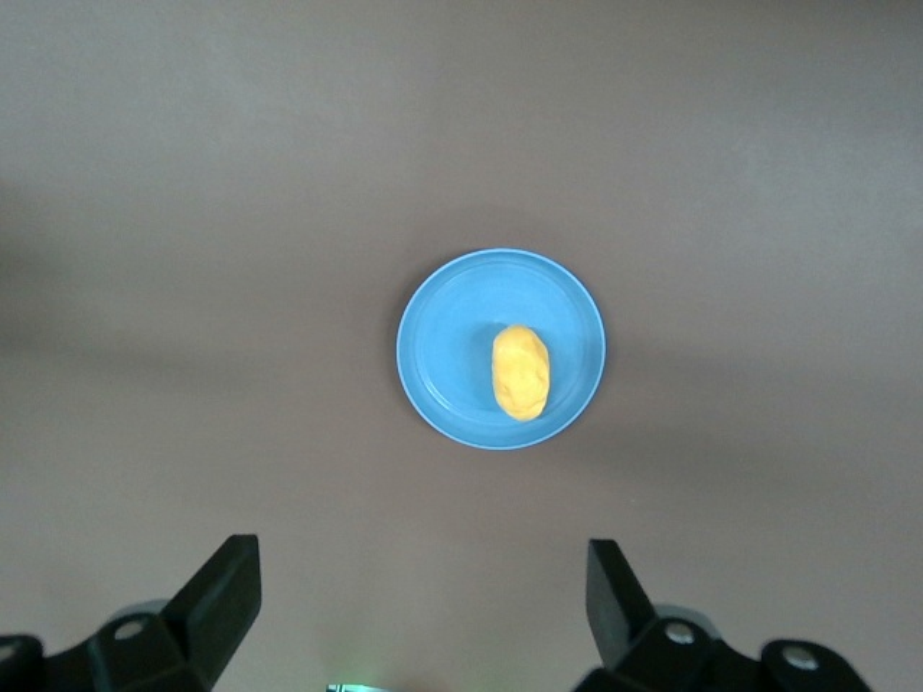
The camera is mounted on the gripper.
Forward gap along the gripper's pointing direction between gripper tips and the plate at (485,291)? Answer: The plate at (485,291): 0.375 m.
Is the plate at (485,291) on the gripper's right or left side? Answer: Hmm, right.
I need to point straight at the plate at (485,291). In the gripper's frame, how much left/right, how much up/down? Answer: Go 0.033 m right and 0.070 m up.
